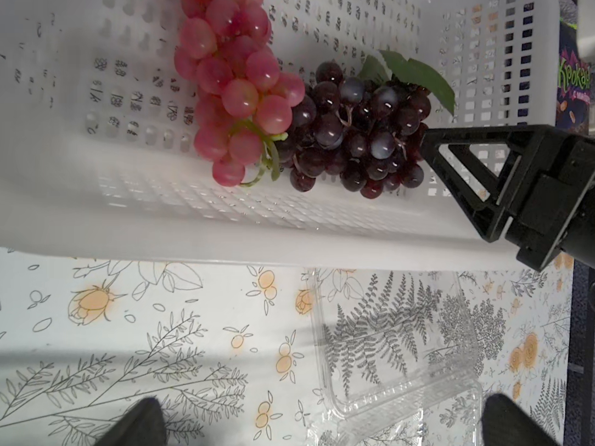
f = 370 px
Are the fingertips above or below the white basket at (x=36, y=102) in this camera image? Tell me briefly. The fingertips appear below the white basket at (x=36, y=102) in the camera image.
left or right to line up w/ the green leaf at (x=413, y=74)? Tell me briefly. For the green leaf at (x=413, y=74), it's right.
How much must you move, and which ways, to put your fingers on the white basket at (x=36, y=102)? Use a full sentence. The move is 13.8 cm to the left, 4.7 cm up and 12.0 cm forward.
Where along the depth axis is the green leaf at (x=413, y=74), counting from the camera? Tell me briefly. It's about 26.6 cm away.
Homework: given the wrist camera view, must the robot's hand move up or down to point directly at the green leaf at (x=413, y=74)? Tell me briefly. Go up to aim at the green leaf at (x=413, y=74).
